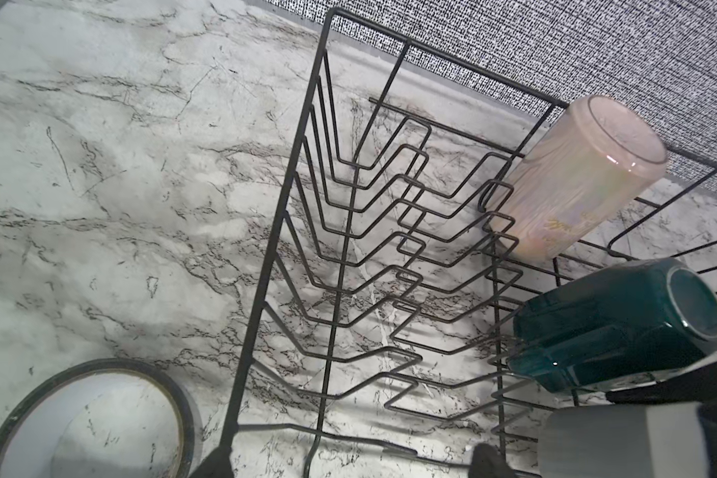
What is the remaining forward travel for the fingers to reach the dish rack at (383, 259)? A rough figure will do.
0.23 m
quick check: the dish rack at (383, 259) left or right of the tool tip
Right
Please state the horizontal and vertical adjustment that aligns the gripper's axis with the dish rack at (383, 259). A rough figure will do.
Right by 0.04 m and down by 0.05 m
